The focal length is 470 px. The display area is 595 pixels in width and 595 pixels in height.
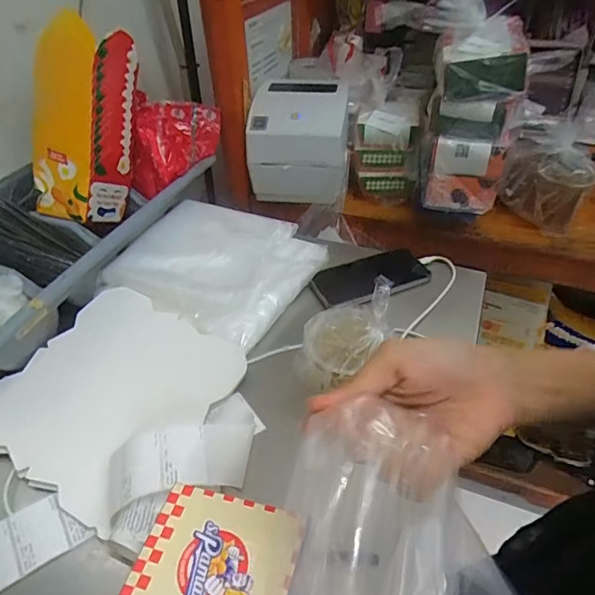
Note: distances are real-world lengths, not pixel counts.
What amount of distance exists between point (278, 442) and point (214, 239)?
1.112ft

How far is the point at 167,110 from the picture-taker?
0.82 metres

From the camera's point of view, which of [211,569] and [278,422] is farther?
[278,422]

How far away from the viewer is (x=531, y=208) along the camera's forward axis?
31.86 inches

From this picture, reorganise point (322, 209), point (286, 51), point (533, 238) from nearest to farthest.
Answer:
point (533, 238), point (322, 209), point (286, 51)

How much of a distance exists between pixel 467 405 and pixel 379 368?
5.5 cm

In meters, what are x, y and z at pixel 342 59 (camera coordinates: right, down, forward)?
(0.097, -0.514, 1.017)

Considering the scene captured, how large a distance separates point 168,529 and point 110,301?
39.0cm

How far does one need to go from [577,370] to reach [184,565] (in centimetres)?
29.6

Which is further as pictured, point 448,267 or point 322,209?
point 322,209

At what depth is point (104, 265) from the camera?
2.238 ft

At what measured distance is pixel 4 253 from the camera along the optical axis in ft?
2.15

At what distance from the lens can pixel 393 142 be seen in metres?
0.86

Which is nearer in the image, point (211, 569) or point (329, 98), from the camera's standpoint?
point (211, 569)

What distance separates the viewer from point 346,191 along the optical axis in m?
0.88

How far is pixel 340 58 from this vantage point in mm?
1020

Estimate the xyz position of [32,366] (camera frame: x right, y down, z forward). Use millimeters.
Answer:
(-332, 86, 590)

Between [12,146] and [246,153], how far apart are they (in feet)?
1.35

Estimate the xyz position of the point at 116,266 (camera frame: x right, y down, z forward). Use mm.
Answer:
(-260, -45, 679)

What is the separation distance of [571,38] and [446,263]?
2.400 ft

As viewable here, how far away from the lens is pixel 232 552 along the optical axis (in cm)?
32.8

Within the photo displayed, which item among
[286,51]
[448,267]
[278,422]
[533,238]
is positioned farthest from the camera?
[286,51]

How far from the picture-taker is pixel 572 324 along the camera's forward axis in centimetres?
144.3
